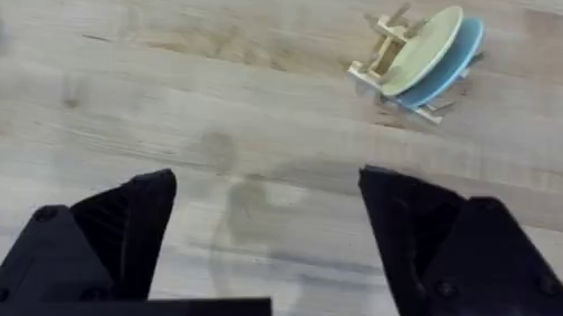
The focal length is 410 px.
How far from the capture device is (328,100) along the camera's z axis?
0.500 m

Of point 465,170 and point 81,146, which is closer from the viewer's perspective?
point 81,146

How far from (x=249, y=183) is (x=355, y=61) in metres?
0.196

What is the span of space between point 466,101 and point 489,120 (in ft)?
0.118

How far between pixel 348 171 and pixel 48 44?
392 mm

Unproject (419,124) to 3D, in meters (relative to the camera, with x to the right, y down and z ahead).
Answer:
(0.169, -0.041, 0.508)

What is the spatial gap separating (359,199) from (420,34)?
20.5 centimetres

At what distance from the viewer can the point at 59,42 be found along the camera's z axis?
475mm

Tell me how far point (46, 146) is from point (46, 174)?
3.3 centimetres

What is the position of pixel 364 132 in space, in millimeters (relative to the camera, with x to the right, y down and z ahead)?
(101, -32, 501)

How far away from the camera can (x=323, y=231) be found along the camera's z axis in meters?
0.490

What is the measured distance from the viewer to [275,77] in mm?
496

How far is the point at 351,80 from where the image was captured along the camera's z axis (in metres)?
0.504

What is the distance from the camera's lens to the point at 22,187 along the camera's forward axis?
462 mm

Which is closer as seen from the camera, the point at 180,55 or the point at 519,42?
the point at 180,55

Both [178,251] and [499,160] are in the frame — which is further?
[499,160]

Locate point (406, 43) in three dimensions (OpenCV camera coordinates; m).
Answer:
(0.152, -0.140, 0.498)

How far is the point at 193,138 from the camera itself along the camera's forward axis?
483 millimetres

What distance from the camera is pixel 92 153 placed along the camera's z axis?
0.471m

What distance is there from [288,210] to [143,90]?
0.740ft

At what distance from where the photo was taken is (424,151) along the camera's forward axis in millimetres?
507
